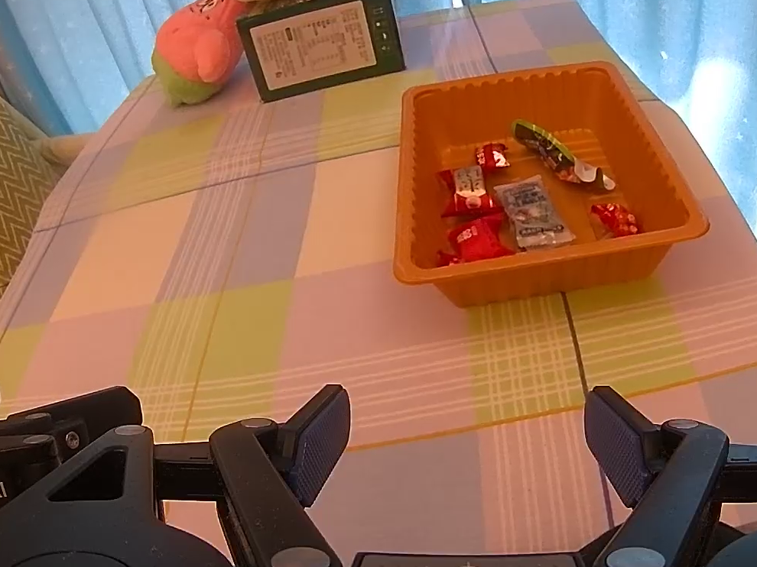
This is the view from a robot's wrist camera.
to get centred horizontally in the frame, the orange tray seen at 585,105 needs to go left.
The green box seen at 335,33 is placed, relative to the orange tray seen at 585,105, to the left in this shot.
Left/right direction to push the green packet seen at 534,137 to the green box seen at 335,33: left.
